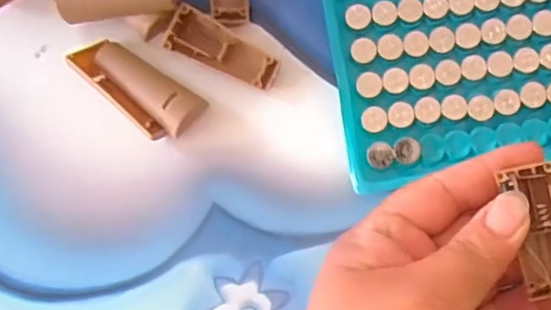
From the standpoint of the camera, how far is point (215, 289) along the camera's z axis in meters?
0.269

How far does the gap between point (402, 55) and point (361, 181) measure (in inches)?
2.32

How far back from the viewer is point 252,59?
0.278 m

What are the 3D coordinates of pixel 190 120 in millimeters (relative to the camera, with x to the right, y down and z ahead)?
(-36, -14, 274)

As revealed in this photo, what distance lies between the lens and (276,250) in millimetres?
269

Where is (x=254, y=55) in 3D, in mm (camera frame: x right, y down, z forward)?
(-8, -44, 279)

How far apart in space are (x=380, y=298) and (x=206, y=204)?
0.107 meters

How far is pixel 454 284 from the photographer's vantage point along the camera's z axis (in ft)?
0.639

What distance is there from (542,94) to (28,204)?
229mm

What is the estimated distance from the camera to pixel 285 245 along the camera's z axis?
0.269 m

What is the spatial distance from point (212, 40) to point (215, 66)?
0.011m

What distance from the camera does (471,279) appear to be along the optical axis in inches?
7.76

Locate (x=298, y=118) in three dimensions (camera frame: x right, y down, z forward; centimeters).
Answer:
(1.1, -1.6, 27.5)

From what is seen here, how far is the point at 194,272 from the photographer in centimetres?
27.1

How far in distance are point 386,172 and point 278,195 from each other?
48mm

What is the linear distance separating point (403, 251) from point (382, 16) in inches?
4.35

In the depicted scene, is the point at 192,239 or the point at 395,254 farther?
the point at 192,239

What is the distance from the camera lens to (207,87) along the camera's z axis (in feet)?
0.927

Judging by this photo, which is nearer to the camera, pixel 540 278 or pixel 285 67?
pixel 540 278

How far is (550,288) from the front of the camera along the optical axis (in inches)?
8.45
